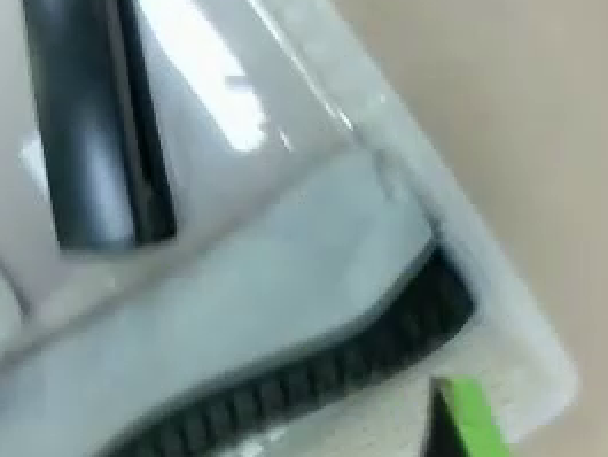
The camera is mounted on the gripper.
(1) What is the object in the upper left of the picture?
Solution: A glossy black bar-shaped object
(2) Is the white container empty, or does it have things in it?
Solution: It has things in it.
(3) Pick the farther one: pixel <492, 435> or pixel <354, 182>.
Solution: Pixel <354, 182>.
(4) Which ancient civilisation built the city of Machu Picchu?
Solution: The Inca
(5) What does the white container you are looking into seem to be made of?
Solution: Plastic
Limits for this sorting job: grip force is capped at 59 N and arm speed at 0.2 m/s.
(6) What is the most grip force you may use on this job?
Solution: You may use at most 59 N of grip force.
